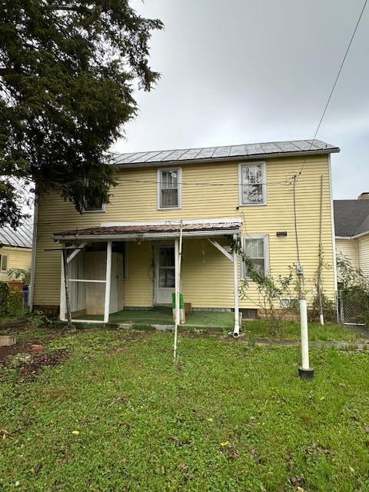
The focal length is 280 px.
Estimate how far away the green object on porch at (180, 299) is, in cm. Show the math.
Endpoints: (180, 292), (180, 309)
True span ~ 36.8 cm
Span in the image = 309 - 292 = 17 px
Distance = focal length * true span / span in the image = 280 * 36.8 / 17 = 606.1 cm
